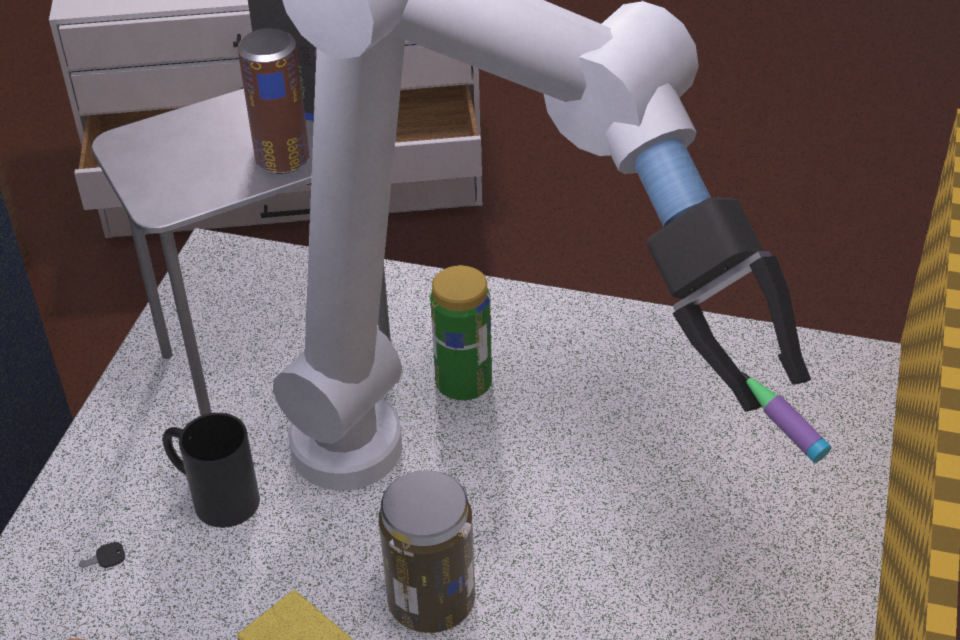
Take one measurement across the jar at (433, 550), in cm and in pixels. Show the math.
Actual size ≈ 8.2 cm
Edge pixels: (382, 555), (473, 547)
Size in pixels = √((473 − 382)² + (555 − 547)²) = 91 px
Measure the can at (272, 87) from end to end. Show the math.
Actual size ≈ 13.9 cm
Edge pixels: (264, 29), (284, 173)
Size in pixels = √((284 − 264)² + (173 − 29)²) = 145 px
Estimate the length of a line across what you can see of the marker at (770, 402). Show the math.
Actual size ≈ 9.2 cm
Edge pixels: (741, 373), (824, 456)
Size in pixels = √((824 − 741)² + (456 − 373)²) = 117 px
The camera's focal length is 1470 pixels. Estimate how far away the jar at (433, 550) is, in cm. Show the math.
Depth = focal length × actual size / size in pixels = 1470 × 8.2 / 91 = 132.5 cm
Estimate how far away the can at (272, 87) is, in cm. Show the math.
Depth = focal length × actual size / size in pixels = 1470 × 13.9 / 145 = 140.9 cm
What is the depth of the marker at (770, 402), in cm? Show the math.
Depth = focal length × actual size / size in pixels = 1470 × 9.2 / 117 = 115.6 cm
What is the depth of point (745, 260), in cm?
112.7
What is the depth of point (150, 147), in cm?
144.7
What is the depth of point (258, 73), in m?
1.329
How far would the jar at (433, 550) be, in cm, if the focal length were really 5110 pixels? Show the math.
Depth = focal length × actual size / size in pixels = 5110 × 8.2 / 91 = 460.5 cm
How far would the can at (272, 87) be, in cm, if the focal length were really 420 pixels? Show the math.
Depth = focal length × actual size / size in pixels = 420 × 13.9 / 145 = 40.3 cm
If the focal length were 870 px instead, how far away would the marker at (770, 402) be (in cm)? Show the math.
Depth = focal length × actual size / size in pixels = 870 × 9.2 / 117 = 68.4 cm
